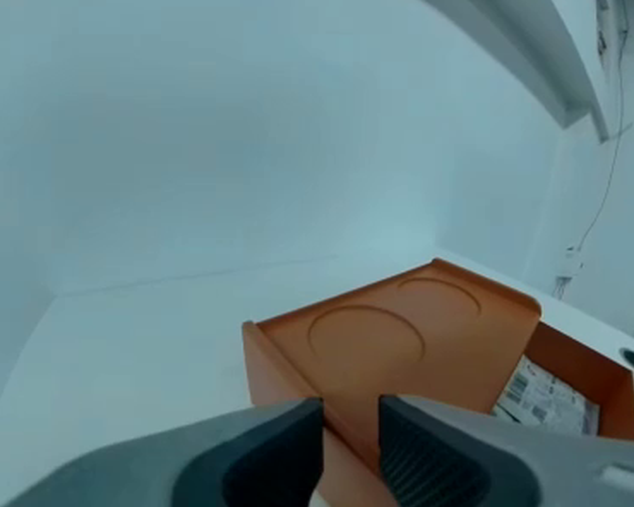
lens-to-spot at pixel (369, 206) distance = 0.52 m
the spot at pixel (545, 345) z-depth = 0.19 m
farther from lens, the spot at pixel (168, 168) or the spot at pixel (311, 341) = the spot at pixel (168, 168)
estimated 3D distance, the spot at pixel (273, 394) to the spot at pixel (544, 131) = 1.27 m
